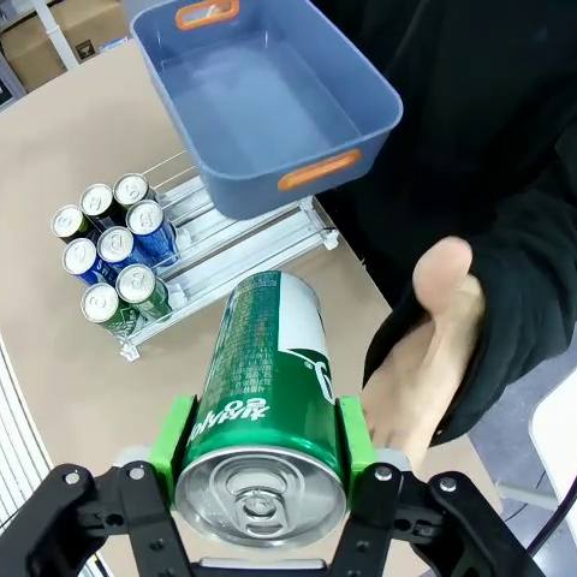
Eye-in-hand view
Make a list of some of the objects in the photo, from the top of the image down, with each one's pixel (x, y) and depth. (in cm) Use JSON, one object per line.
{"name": "cardboard box", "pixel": [90, 27], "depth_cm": 161.0}
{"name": "blue plastic bin", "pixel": [273, 106], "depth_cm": 46.3}
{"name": "blue soda can", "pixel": [147, 221], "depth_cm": 56.0}
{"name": "black soda can", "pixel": [69, 224], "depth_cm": 57.7}
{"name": "blue soda can", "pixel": [117, 245], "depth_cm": 54.9}
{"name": "white can rack", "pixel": [216, 251], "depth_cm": 69.0}
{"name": "blue soda can", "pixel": [81, 259], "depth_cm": 54.6}

